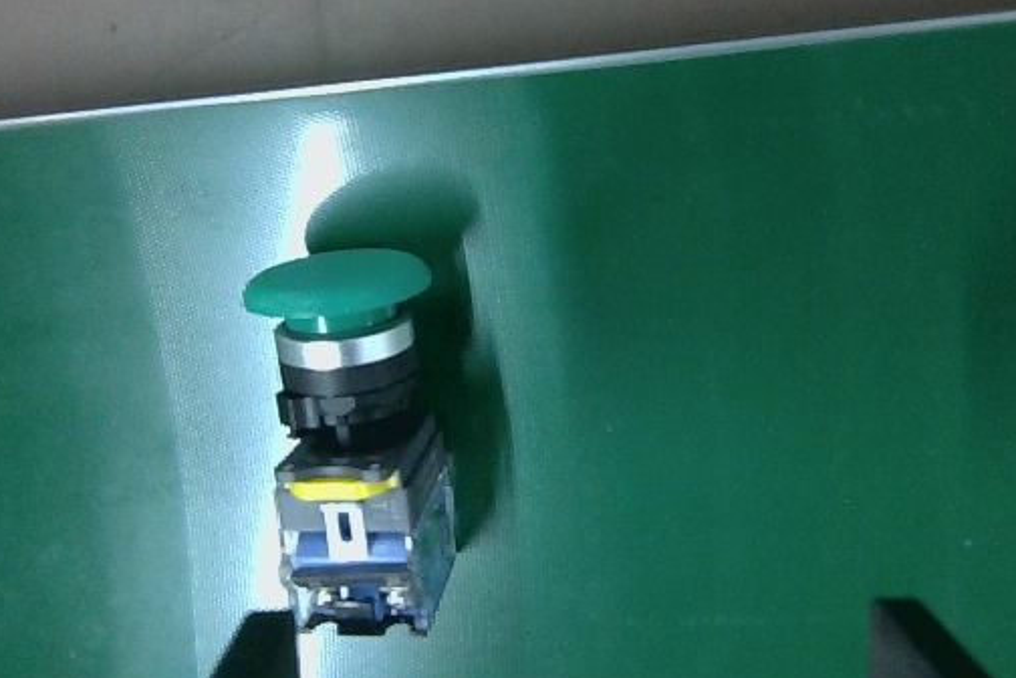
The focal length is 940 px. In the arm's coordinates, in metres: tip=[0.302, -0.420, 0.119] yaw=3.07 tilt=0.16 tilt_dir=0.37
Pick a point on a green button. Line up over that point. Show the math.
Green button: at (345, 291)
Where the gripper would land: (595, 498)
Offset right in the image ≈ -0.046 m
Offset up in the image ≈ 0.053 m
Image right, in the arm's axes = (cos(yaw), sin(yaw)) = (cos(3.07), sin(3.07)) = (-0.997, 0.072)
Image up, in the arm's axes = (-sin(yaw), cos(yaw)) = (-0.072, -0.997)
Move = offset right × image right + offset up × image up = -0.046 × (-0.997, 0.072) + 0.053 × (-0.072, -0.997) = (0.042, -0.056) m
Goal = tip + move = (0.302, -0.420) + (0.042, -0.056) = (0.344, -0.476) m
Length of the move = √(0.042² + (-0.056)²) = 0.070 m
Already lined up (within 0.02 m)? 0.070 ≥ 0.02, so no
